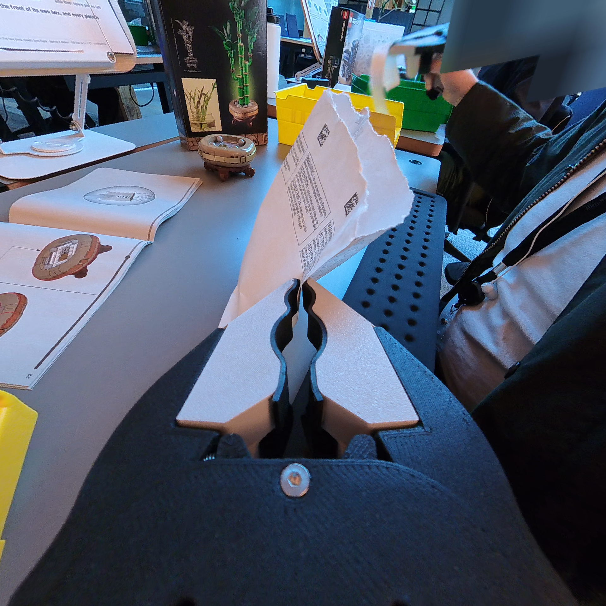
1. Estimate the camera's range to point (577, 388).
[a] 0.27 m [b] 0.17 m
[b] 0.17 m
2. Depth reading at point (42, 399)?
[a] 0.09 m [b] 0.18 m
[b] 0.18 m
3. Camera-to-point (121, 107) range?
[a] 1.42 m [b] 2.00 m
[b] 2.00 m
